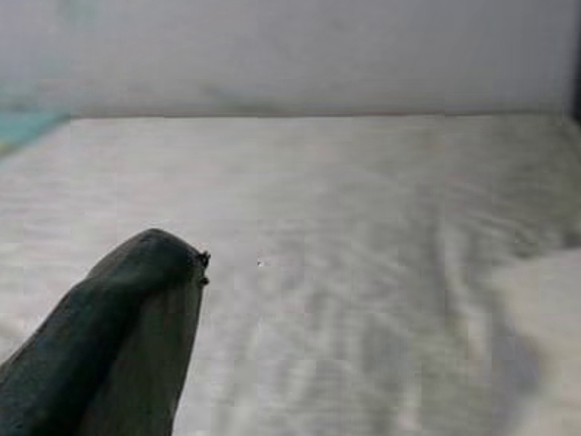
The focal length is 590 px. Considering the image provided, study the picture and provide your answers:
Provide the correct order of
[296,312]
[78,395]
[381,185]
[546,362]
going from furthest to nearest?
[381,185], [296,312], [546,362], [78,395]

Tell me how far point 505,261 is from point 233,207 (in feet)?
1.550

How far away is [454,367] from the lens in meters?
0.675

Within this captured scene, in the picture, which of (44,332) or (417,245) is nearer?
(44,332)

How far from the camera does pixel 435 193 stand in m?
1.046

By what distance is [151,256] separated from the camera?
9.0cm

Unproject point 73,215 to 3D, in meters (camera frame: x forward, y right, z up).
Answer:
(1.090, -0.373, 0.002)

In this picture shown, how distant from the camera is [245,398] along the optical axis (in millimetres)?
663

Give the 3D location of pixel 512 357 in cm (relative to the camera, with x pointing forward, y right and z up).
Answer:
(53.3, 20.5, -13.0)

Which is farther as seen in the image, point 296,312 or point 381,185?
point 381,185

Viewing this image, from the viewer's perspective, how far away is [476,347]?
70.1 cm

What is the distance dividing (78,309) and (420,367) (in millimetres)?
651

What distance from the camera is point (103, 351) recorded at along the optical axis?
6.9cm

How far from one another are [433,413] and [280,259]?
359mm

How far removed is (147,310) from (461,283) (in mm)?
783

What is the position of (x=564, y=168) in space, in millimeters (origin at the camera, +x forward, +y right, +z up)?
(1077, 510, 91)

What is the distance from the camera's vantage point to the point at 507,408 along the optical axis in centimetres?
50.7

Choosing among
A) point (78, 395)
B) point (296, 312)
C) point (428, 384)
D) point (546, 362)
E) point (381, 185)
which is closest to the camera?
point (78, 395)

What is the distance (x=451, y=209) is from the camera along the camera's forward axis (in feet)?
3.244

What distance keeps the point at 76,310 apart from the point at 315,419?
1.938 feet

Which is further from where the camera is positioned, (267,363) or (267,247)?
(267,247)

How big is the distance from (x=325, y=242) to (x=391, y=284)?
0.150m

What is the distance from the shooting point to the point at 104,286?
0.260 ft
